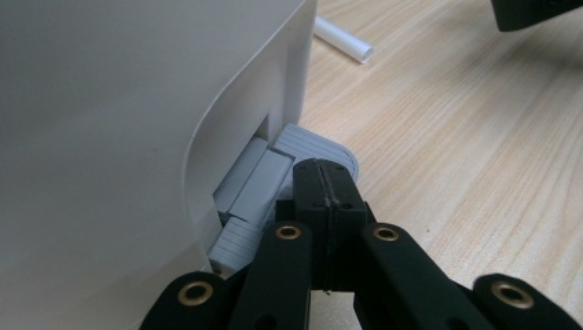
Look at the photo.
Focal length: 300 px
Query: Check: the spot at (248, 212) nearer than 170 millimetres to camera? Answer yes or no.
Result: yes
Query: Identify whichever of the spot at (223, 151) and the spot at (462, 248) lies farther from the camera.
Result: the spot at (462, 248)
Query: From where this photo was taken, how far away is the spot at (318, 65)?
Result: 192 millimetres
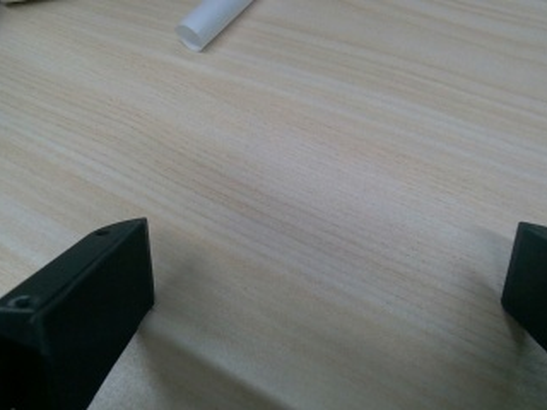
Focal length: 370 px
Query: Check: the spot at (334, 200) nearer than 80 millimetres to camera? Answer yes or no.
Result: no
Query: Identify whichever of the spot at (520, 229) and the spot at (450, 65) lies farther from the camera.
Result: the spot at (450, 65)
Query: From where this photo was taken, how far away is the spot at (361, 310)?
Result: 96 millimetres
